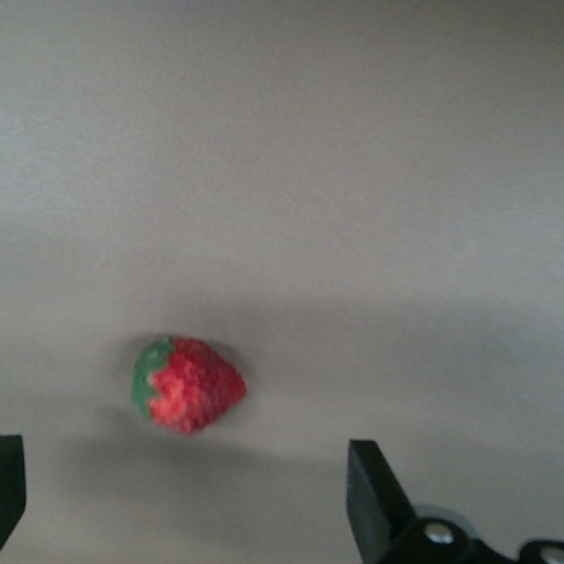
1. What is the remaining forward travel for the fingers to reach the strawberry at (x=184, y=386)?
1.9 centimeters
